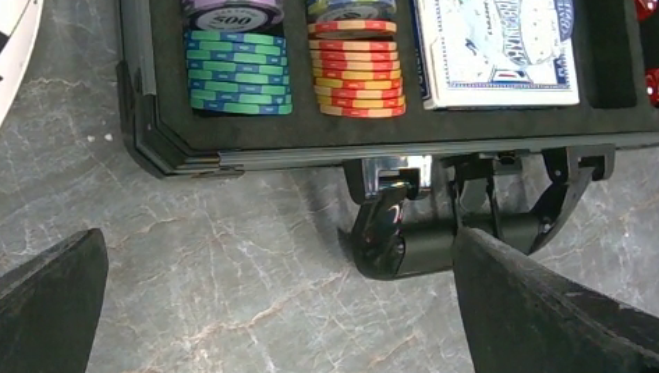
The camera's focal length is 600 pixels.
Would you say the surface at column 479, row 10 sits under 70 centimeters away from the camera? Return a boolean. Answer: True
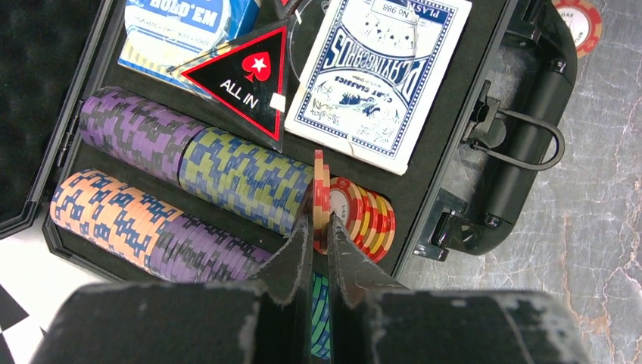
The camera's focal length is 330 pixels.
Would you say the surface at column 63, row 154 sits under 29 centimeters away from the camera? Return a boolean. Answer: True
